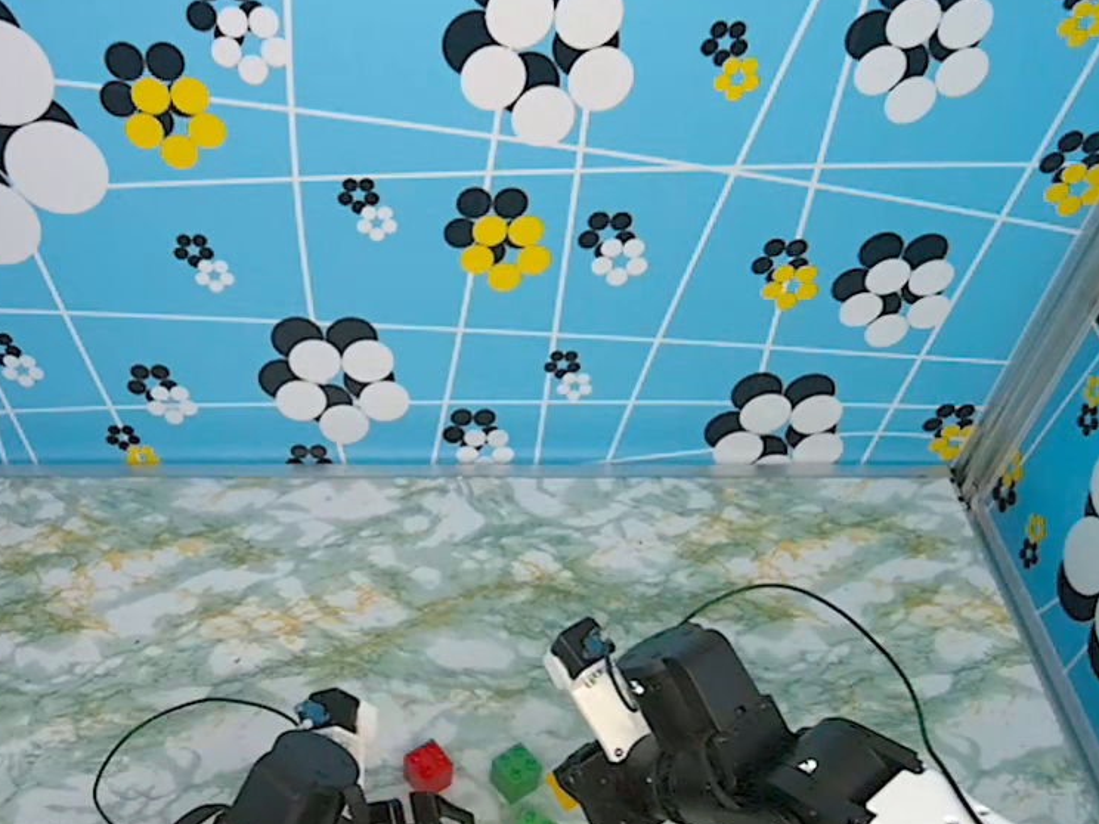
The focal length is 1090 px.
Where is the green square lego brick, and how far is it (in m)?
(516, 770), 0.954 m
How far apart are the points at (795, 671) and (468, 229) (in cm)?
53.4
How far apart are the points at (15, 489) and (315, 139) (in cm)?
51.9
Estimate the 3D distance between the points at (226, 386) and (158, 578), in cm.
22.4
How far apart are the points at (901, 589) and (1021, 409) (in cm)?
24.7
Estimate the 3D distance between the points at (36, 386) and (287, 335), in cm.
28.6
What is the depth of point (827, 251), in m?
1.058
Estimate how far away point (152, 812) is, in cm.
96.7
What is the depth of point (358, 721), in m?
0.789
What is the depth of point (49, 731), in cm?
101.7
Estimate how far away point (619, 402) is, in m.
1.210
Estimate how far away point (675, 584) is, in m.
1.125
